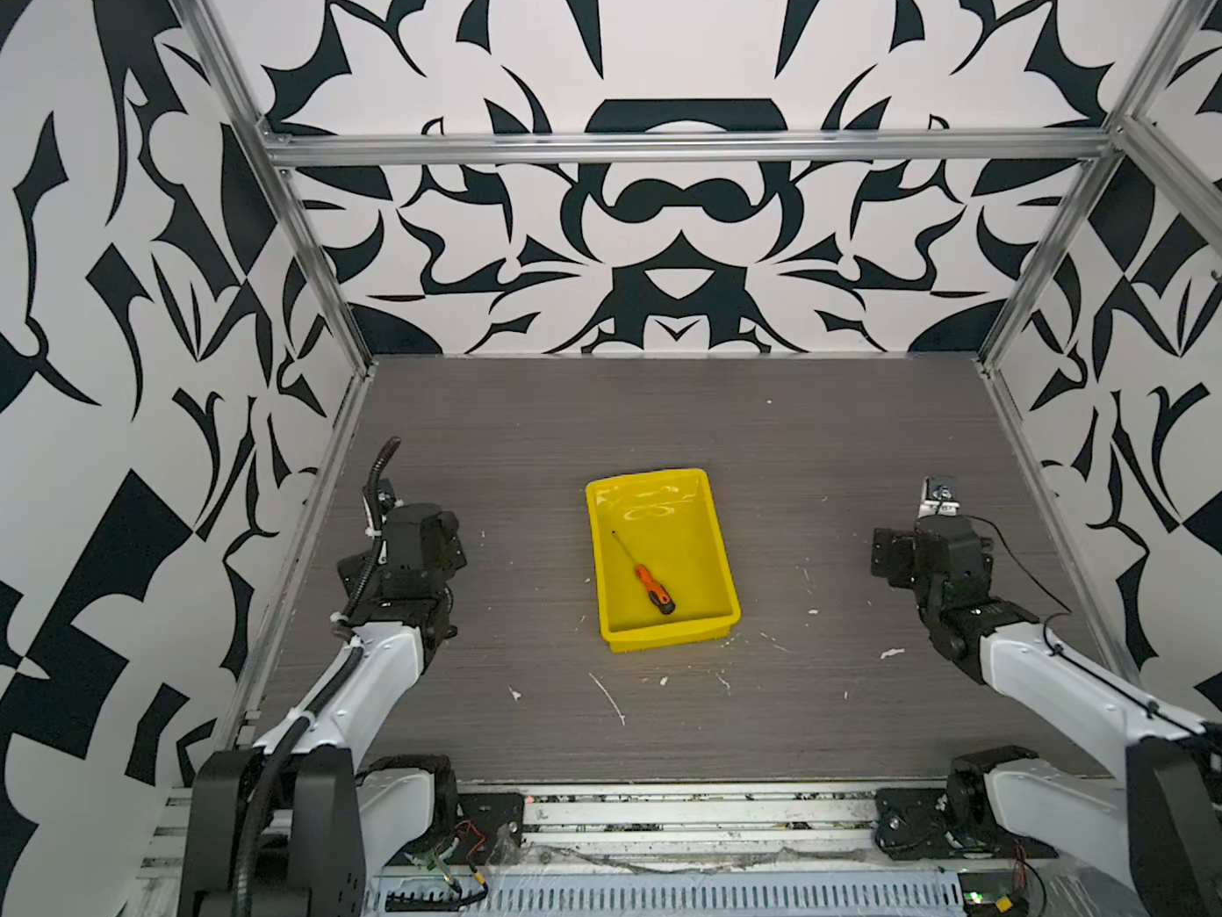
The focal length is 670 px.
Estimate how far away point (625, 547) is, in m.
0.981
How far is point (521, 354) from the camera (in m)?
1.265
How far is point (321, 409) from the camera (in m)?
1.162
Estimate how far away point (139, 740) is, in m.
0.732
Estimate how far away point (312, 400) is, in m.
1.131
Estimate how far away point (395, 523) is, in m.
0.681
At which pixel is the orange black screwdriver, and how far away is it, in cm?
(657, 597), 91.3 cm
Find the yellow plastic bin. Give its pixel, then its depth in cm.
(665, 575), 94.6 cm
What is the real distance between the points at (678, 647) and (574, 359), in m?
0.588
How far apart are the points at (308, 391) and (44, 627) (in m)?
0.563
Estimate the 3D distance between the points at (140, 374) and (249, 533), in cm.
29.7
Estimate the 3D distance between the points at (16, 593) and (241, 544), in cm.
34.7
